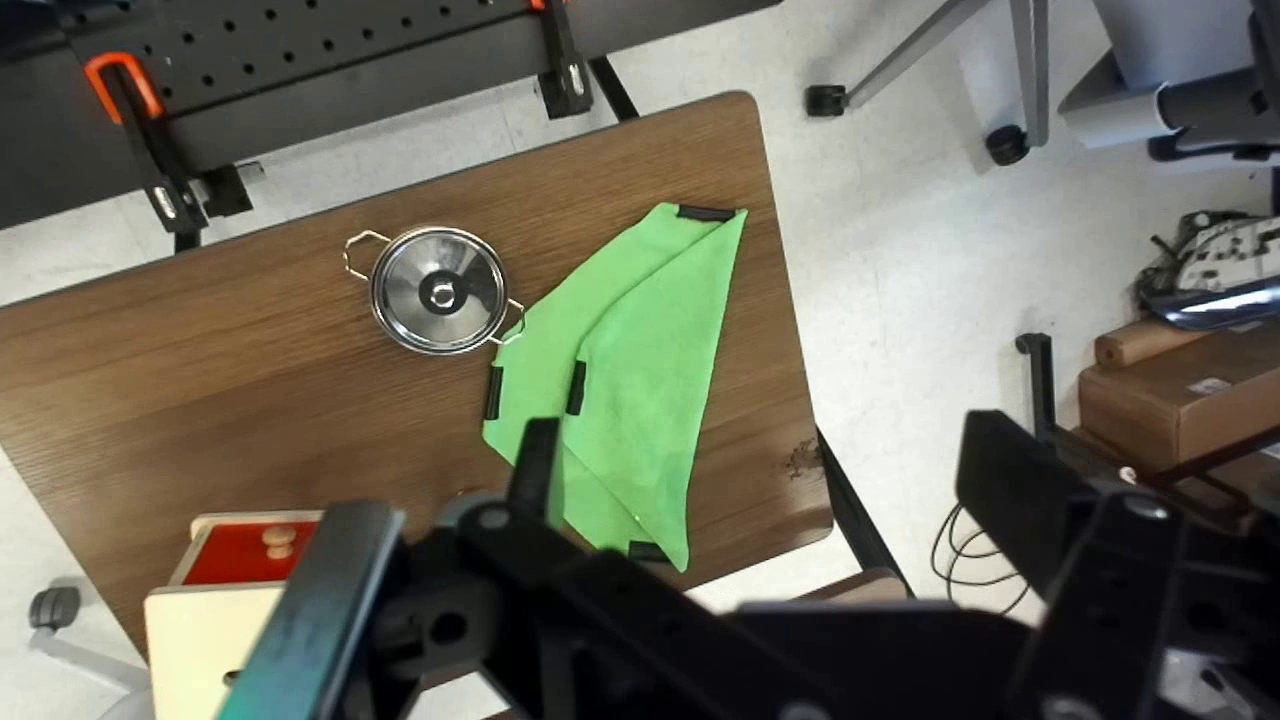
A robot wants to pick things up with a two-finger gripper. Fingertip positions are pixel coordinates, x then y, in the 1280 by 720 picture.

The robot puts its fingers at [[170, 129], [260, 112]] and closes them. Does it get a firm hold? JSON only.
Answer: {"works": false, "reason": "misses"}

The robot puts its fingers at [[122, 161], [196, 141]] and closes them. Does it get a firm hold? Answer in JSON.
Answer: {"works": true}

